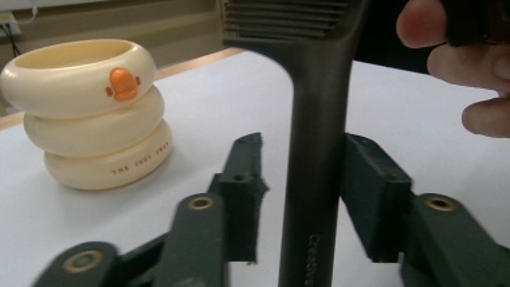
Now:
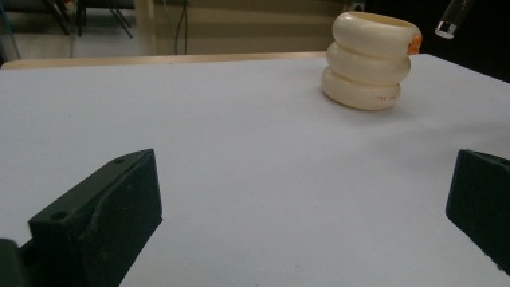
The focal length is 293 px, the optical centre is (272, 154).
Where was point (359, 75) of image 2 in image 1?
[67, 150]
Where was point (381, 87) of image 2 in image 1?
[115, 154]
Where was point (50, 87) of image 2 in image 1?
out of view
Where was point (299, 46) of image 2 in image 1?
[181, 51]
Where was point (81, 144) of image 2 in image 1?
out of view
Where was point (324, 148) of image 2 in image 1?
out of view
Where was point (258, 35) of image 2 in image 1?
hidden
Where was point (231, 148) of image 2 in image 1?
out of view
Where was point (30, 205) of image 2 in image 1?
out of view
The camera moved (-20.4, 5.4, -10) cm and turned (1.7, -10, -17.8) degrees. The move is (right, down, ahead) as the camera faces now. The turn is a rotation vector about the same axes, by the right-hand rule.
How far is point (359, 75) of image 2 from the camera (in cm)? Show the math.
Match in image 1: (67, 150)
Lens distortion: small
Without the rotation = (67, 150) rotated by (-1.7, 10, 17.8) degrees = (144, 110)
Parallax in x = 144 - 359 = -215 px
Pixels from centre = 144 - 272 = -128 px
Depth = (focal length * move right - pixels from centre * move ahead) / parallax = (293 * (-20.4) - (-128) * (-10)) / (-215) = (-5977.2 - 1280) / (-215) = -7257.2 / (-215) = 33.8 cm
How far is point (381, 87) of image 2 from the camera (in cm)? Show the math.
Match in image 1: (115, 154)
Lens distortion: small
Without the rotation = (115, 154) rotated by (-1.7, 10, 17.8) degrees = (181, 125)
Parallax in x = 181 - 381 = -200 px
Pixels from centre = 181 - 272 = -91 px
Depth = (focal length * move right - pixels from centre * move ahead) / parallax = (293 * (-20.4) - (-91) * (-10)) / (-200) = (-5977.2 - 910) / (-200) = -6887.2 / (-200) = 34.4 cm
